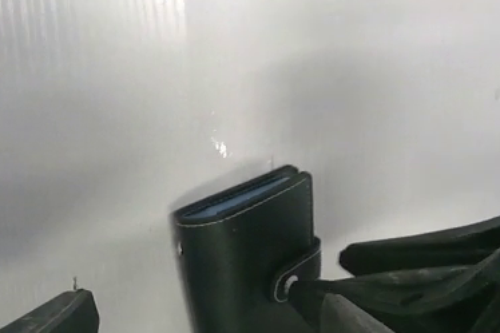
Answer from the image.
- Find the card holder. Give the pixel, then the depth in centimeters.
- x=243, y=285, 24.8cm
